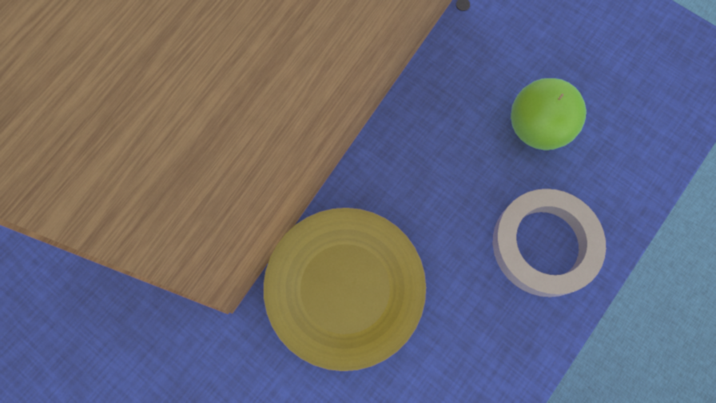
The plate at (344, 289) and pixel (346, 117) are 18 cm apart.
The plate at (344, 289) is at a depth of 60 cm.
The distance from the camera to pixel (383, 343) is 57 cm.
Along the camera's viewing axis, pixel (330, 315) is 59 cm out.
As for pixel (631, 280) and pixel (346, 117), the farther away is pixel (631, 280).
